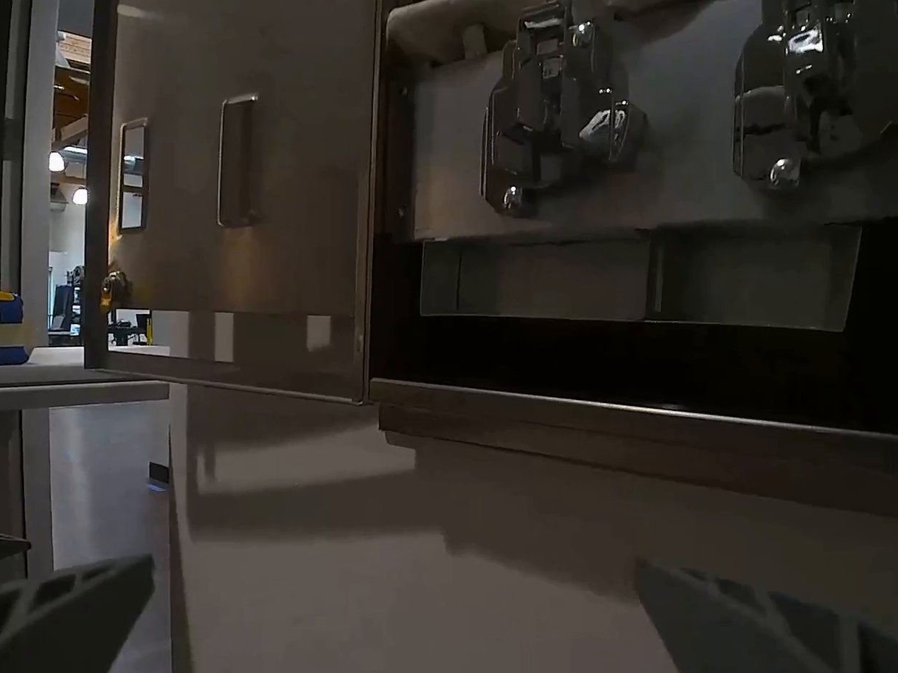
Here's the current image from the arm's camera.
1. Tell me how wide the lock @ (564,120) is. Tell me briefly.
The estimated width of the lock @ (564,120) is 6.9 cm.
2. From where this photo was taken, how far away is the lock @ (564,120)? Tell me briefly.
The range from the camera to the lock @ (564,120) is 31.6 cm.
